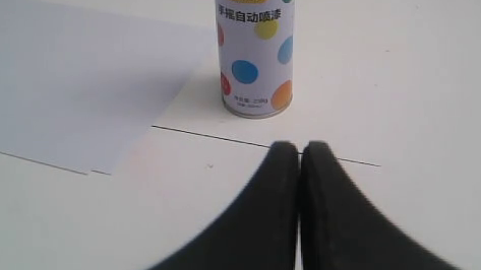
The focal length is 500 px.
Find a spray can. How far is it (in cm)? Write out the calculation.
Position in the image: (254, 25)
Endpoints: (216, 10), (294, 10)
Size in the image = 294 - 216 = 78 px
Actual size ~ 5.8 cm
Distance = focal length * actual size / size in the image = 500 * 5.8 / 78 = 37.2 cm
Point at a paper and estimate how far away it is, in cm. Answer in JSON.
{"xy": [64, 77], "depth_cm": 45.0}
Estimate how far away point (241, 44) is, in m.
0.37
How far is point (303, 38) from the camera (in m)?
0.52
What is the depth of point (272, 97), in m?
0.40
